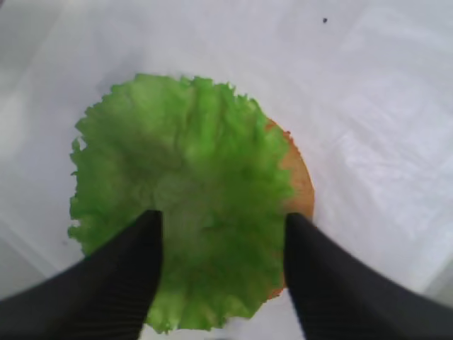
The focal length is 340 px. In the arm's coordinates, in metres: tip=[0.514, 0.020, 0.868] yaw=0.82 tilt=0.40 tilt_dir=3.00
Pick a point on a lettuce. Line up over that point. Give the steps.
Lettuce: pixel (180, 212)
Where the gripper would land: (242, 213)
Gap right in the picture ≈ -0.028 m
Gap up in the picture ≈ 0.000 m
Picture right, in the arm's axes = (cos(yaw), sin(yaw)) = (cos(0.82), sin(0.82)) = (0.682, 0.731)
Picture up, in the arm's axes = (-sin(yaw), cos(yaw)) = (-0.731, 0.682)
Move = gap right * picture right + gap up * picture up = -0.028 * (0.682, 0.731) + 0.000 * (-0.731, 0.682) = (-0.019, -0.020) m
Target = tip + move = (0.514, 0.020) + (-0.019, -0.020) = (0.495, 0.000) m
Distance to move = sqrt((-0.019)^2 + (-0.020)^2) = 0.028 m
Lined up to begin with (within 0.02 m)? 0.028 >= 0.02, so no
